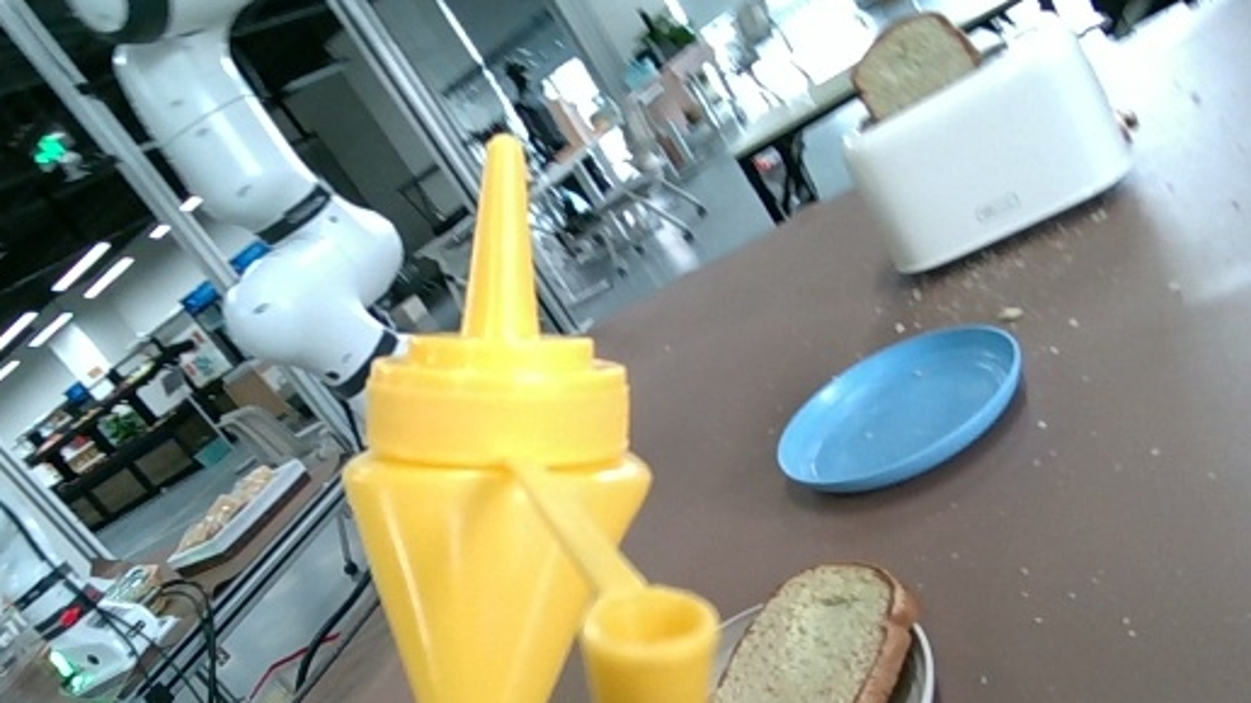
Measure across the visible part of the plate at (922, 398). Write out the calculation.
Actual span: about 19.2 cm
Edges: (785, 469), (1019, 352)
Span in pixels = sqrt((1019 - 785)^2 + (469 - 352)^2) = 262 px
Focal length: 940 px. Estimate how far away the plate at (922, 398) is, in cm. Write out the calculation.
Depth = focal length * actual span / span in pixels = 940 * 19.2 / 262 = 68.9 cm
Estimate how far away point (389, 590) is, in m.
0.13
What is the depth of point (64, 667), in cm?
165.2
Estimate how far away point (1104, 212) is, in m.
0.85
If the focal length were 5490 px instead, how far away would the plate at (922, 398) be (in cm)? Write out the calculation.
Depth = focal length * actual span / span in pixels = 5490 * 19.2 / 262 = 402.3 cm
